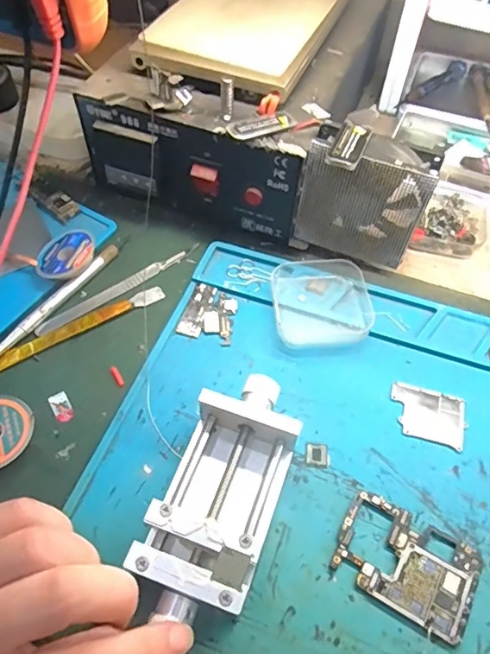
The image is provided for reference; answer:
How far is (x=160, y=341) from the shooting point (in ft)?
1.071

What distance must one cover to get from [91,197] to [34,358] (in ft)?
0.496

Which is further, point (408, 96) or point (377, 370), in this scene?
point (408, 96)

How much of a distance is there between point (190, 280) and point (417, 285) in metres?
0.165

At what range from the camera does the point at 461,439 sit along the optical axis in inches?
11.41

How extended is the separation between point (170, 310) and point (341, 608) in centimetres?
20.6

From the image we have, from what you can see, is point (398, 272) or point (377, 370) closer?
point (377, 370)

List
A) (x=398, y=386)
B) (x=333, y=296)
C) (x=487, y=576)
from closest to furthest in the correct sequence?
(x=487, y=576), (x=398, y=386), (x=333, y=296)

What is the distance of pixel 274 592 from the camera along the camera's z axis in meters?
0.241

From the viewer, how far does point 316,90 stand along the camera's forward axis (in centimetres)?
34.6

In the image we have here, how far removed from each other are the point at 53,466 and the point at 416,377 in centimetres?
22.6

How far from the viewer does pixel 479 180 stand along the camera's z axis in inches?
16.43

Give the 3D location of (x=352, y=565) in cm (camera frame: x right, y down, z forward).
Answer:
(5.5, 12.1, 24.8)

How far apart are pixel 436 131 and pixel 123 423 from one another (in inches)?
15.22

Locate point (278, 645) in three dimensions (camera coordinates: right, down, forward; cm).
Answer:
(1.6, 15.0, 22.8)

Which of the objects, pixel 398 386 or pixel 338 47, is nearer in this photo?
pixel 398 386

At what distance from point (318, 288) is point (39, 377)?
7.68 inches

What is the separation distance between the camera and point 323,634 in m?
0.231

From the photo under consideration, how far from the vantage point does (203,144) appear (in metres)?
0.326

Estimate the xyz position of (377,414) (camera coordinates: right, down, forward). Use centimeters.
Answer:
(8.0, 5.3, 29.9)

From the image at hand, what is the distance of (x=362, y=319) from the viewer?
12.95 inches

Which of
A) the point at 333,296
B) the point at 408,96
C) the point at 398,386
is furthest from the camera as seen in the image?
the point at 408,96

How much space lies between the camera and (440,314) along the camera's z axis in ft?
1.115
